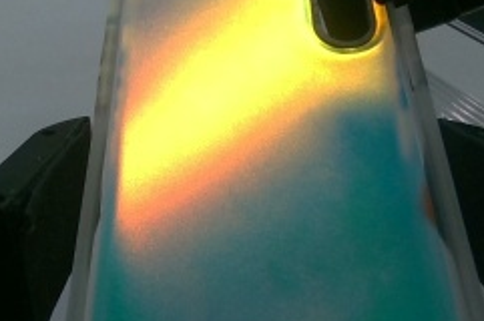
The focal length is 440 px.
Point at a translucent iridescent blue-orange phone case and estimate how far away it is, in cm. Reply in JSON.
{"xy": [270, 267], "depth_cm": 7.5}
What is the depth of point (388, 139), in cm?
8.1
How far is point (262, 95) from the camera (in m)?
0.088
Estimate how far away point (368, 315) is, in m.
0.070
